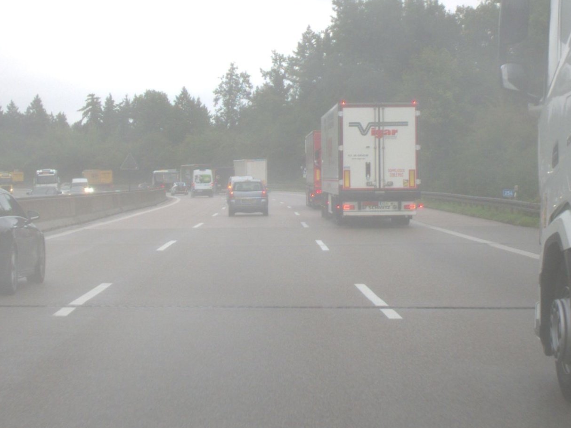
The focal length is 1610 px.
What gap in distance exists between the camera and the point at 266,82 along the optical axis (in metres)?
50.4

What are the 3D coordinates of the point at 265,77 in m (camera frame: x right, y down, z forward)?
(-0.62, -4.24, 50.41)

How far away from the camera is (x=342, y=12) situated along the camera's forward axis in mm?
50105

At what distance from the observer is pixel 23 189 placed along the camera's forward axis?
18.6 m

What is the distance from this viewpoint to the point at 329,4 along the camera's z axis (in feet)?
164

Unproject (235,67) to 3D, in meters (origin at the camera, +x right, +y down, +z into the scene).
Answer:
(-1.55, -4.54, 50.18)

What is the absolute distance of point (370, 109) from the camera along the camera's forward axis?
50329mm

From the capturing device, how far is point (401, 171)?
5039 cm

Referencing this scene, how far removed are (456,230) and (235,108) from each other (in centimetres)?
787

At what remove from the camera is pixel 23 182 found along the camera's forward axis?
18.7 m

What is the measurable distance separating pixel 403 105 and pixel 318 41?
3.33 metres

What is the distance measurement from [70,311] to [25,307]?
119cm

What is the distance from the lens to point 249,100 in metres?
50.2

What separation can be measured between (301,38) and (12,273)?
32.0 m

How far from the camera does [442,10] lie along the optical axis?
49965 mm

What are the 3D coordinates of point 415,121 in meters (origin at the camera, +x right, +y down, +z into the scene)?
(4.06, -2.88, 50.36)
